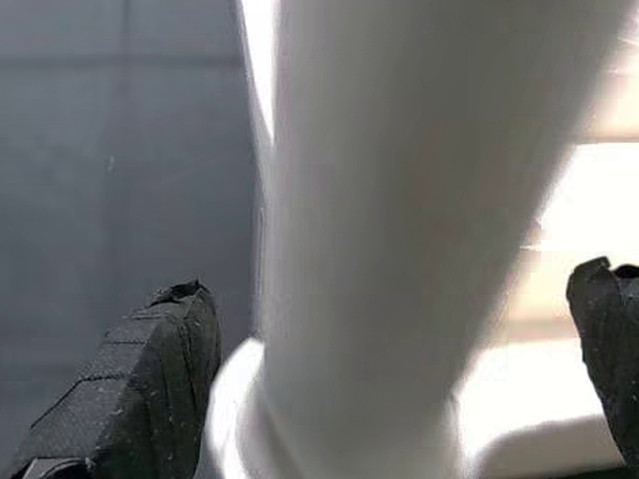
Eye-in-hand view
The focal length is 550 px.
How far back is the surface at (19, 19) relative to the surface at (45, 238), as seen by the camera? Tell me briefly.
=> Roughly 0.143 m.
closer one? the surface at (139, 67) / the surface at (113, 297)
Tell me briefly.
=> The surface at (113, 297), by the look of it.
Please compute the straight-line distance between the surface at (139, 67) and the surface at (44, 27). Tell me briefly.
=> Somewhere around 0.082 m.
